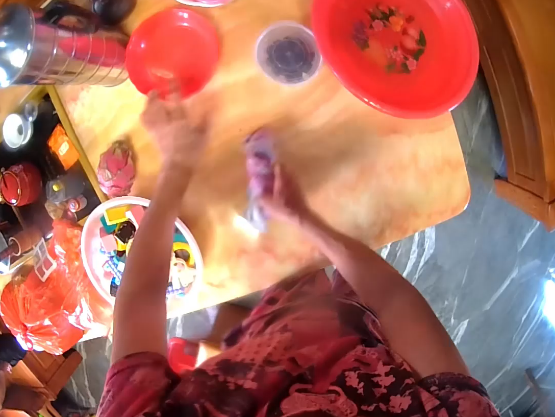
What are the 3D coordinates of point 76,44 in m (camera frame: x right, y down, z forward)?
(-0.295, -0.266, 0.365)

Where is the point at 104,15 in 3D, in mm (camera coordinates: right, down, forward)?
(-334, -414, 488)

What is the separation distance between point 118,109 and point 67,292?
1.628ft

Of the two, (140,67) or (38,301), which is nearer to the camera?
(140,67)

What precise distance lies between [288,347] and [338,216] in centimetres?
35.8

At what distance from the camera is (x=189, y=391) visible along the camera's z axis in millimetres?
255

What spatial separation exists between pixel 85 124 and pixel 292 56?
18.65 inches

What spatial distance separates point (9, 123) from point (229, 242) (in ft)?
2.131

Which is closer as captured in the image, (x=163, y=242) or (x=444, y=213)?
(x=163, y=242)

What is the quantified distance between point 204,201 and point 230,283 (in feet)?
0.644

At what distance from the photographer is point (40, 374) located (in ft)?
4.129

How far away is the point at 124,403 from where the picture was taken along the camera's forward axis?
0.221 m

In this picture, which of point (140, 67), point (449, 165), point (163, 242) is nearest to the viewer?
point (163, 242)

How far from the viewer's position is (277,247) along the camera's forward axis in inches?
26.68

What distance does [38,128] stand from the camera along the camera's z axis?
23.96 inches

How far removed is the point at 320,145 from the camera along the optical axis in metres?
0.604

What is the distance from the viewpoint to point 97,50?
1.387ft

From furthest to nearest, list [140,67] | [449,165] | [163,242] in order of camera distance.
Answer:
[449,165] → [140,67] → [163,242]

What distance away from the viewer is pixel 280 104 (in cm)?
58.0

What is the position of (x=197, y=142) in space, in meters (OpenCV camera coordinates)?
(-0.116, -0.100, 0.450)

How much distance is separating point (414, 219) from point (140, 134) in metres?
0.618

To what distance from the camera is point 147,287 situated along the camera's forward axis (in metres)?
0.366
